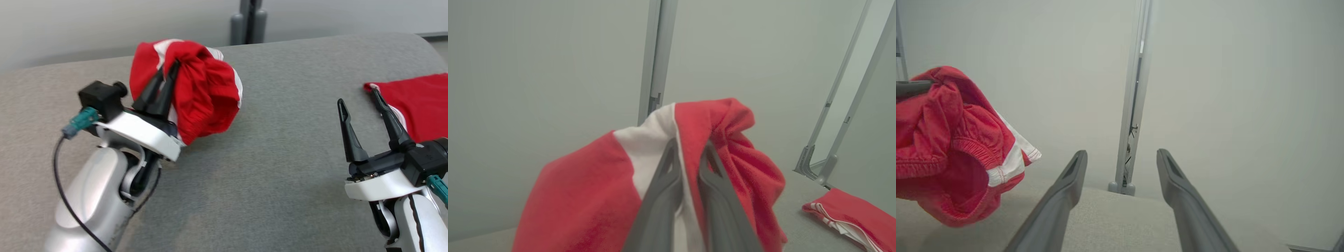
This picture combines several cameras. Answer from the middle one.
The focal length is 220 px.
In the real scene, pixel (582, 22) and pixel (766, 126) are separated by 78.1 cm, point to point.
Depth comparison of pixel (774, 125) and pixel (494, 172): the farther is pixel (774, 125).
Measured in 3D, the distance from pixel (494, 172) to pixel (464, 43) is 27.5 cm.
